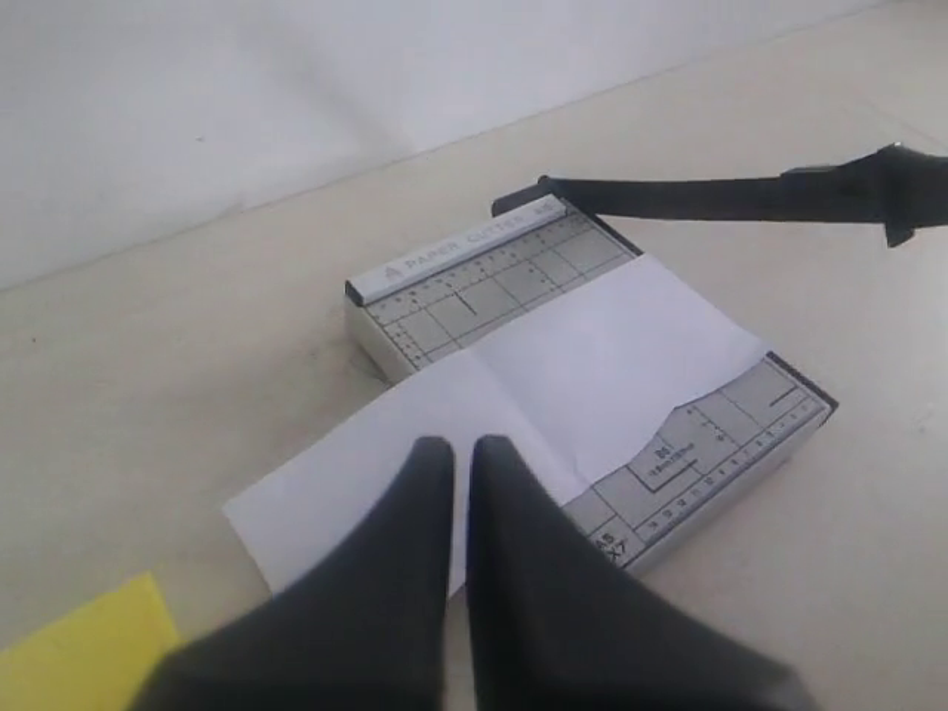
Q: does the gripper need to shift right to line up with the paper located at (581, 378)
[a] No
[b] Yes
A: [b] Yes
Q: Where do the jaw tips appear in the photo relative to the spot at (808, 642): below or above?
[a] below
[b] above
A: [b] above
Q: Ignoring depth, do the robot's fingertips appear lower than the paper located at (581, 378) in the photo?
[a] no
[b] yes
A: [b] yes
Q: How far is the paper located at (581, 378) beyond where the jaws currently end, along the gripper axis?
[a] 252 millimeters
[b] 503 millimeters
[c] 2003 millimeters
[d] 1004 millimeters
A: [a] 252 millimeters
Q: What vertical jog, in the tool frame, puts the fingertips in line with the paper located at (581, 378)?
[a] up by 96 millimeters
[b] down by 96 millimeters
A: [b] down by 96 millimeters
